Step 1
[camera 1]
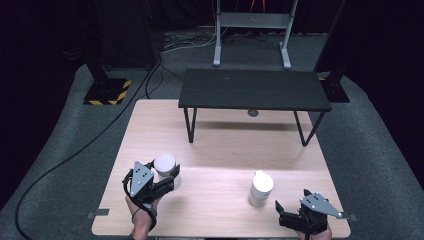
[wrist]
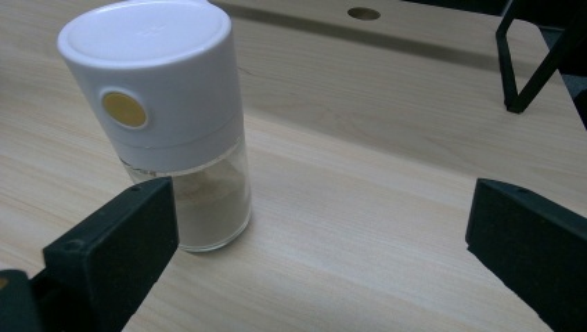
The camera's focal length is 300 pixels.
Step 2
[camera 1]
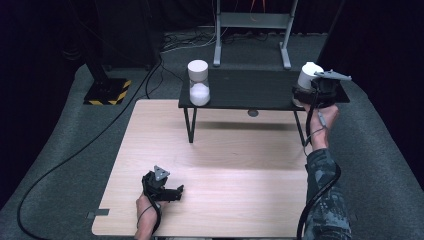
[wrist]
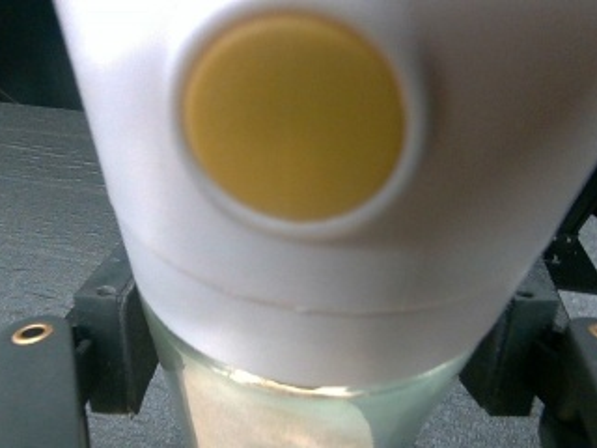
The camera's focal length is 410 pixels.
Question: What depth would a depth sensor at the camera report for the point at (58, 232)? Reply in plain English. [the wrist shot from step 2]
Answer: The distance between the lens and the point at (58, 232) is 20.3 centimetres.

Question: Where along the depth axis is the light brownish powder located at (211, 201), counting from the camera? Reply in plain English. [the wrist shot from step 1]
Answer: In camera coordinates, the light brownish powder located at (211, 201) has a depth of 17.7 centimetres.

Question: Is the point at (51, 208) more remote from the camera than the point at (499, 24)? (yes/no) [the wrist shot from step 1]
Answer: No

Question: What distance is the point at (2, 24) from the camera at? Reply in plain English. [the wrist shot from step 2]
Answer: The camera is separated from the point at (2, 24) by 134.5 centimetres.

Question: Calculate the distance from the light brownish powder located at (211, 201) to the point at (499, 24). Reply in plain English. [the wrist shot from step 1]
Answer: Between the light brownish powder located at (211, 201) and the point at (499, 24), the distance is 63.3 centimetres.

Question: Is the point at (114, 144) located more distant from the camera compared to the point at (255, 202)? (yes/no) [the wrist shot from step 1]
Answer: No

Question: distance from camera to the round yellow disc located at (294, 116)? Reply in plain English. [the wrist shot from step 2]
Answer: From where the picture was taken, the round yellow disc located at (294, 116) is about 3.8 centimetres away.

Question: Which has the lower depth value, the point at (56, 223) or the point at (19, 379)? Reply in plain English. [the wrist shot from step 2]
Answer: Of the point at (56, 223) and the point at (19, 379), the camera is closer to the point at (19, 379).

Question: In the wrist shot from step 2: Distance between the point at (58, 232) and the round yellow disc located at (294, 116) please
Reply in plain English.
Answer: The segment joining the point at (58, 232) and the round yellow disc located at (294, 116) has a length of 20.9 centimetres.

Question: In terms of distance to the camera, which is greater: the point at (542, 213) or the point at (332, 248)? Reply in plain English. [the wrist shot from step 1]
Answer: For the point at (542, 213) versus the point at (332, 248), the deeper object is the point at (332, 248).

